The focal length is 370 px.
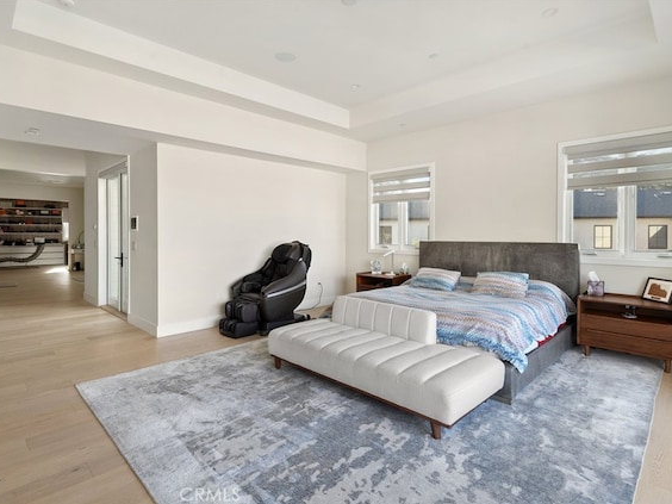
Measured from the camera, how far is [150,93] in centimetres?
394

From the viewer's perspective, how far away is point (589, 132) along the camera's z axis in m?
4.18

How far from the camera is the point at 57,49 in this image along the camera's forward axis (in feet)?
10.3

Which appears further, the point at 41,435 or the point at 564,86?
the point at 564,86

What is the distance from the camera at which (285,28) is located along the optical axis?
3.34 meters

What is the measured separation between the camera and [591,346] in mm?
3827

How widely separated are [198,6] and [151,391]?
10.2 feet

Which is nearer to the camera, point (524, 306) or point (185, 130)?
point (524, 306)

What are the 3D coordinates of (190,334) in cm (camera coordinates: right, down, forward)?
(-184, 103, 468)

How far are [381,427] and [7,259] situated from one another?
1350 centimetres

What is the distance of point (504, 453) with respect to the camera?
2177 millimetres

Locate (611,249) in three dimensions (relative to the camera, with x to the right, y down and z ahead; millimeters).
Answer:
(3034, -27, 4180)

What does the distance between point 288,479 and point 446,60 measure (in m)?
4.05

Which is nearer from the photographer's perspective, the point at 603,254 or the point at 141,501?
the point at 141,501

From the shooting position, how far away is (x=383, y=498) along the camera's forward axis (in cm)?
180

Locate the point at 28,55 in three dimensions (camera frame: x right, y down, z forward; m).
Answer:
(-2.67, -1.71, 3.20)

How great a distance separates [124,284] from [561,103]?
6349 mm

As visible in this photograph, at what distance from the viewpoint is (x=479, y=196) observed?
16.6 ft

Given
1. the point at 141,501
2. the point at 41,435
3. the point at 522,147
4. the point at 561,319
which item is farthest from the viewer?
the point at 522,147

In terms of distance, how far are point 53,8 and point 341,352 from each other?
3.57 m

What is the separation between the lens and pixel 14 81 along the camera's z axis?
10.3ft

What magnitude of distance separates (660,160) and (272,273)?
463 cm

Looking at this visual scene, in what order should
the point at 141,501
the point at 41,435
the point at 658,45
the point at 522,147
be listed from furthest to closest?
1. the point at 522,147
2. the point at 658,45
3. the point at 41,435
4. the point at 141,501
